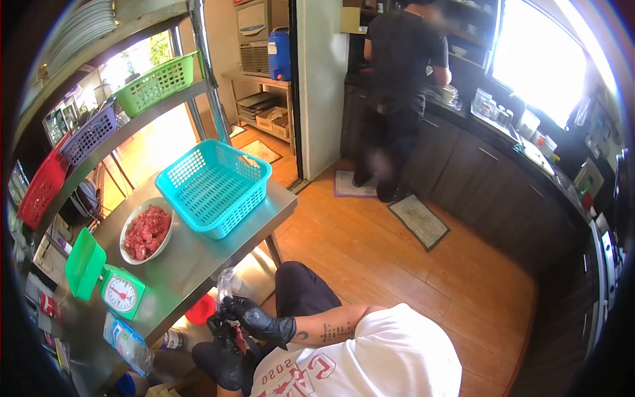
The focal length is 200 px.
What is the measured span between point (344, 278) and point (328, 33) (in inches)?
60.02

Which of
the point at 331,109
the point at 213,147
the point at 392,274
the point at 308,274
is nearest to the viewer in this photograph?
the point at 213,147

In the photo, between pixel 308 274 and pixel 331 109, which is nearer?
pixel 308 274

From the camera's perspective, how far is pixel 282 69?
1.236 m

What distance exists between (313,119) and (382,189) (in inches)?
30.19

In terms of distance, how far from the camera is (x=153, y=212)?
441mm

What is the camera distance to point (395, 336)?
19.5cm

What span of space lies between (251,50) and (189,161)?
138.2 cm

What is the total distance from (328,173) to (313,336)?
1620mm

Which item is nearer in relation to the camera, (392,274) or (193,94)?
(193,94)

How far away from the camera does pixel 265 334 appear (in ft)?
1.034

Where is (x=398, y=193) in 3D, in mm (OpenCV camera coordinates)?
(650, -65, 1595)

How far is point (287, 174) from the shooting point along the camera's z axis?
71.55 inches

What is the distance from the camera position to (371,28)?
2.554 feet

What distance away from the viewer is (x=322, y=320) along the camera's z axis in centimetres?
36.0

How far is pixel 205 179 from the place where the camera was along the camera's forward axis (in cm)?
61.1

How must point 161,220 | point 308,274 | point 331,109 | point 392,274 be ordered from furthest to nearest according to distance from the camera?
point 331,109 → point 392,274 → point 308,274 → point 161,220

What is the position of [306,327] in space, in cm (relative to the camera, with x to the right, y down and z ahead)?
(-2.4, 25.0, 34.7)

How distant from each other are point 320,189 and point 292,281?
1.138 metres

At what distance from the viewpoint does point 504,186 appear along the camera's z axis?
1042mm

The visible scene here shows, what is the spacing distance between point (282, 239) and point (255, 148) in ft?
3.936

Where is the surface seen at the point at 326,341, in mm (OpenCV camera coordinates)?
(16, 289, 346)
